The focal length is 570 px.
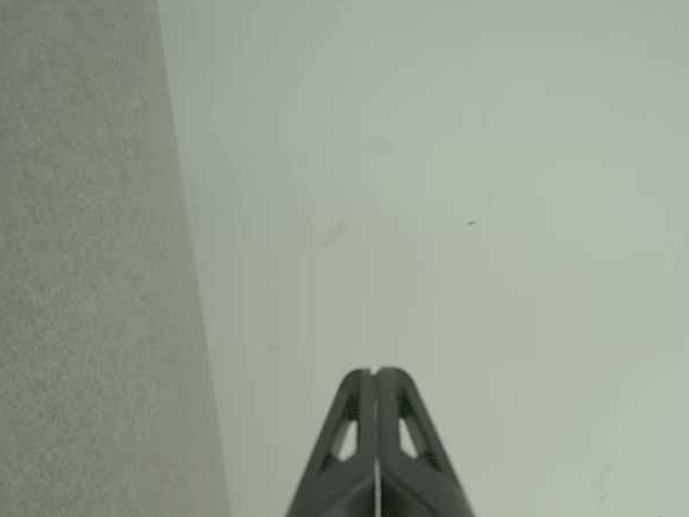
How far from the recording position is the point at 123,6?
284 mm

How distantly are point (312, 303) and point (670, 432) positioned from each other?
0.49 m

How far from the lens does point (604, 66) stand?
0.56 m

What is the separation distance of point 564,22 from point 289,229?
0.35m

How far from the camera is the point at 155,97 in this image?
1.083 ft

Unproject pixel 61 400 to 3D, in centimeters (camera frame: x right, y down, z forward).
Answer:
(-10.5, 5.2, 20.7)

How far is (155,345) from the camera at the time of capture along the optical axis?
295 millimetres

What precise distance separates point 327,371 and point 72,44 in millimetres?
547

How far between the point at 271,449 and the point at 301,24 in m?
0.55

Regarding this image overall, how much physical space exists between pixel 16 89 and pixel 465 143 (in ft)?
1.57

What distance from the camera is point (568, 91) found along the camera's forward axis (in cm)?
57.7

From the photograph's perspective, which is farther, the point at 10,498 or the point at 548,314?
the point at 548,314

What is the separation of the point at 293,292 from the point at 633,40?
446 millimetres

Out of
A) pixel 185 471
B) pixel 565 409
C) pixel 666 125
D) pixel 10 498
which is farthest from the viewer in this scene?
pixel 565 409

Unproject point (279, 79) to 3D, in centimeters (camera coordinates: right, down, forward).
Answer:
(-6.7, -18.1, 58.9)

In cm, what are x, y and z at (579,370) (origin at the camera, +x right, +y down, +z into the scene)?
(29.1, 13.9, 68.8)

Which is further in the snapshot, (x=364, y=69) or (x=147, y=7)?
(x=364, y=69)

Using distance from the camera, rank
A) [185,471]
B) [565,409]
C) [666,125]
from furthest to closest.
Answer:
1. [565,409]
2. [666,125]
3. [185,471]

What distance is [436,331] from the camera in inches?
27.14

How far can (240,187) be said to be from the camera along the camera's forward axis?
0.64 metres

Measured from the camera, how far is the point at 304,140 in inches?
24.08

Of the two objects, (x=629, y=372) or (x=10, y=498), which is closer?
(x=10, y=498)

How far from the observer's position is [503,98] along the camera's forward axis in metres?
0.58
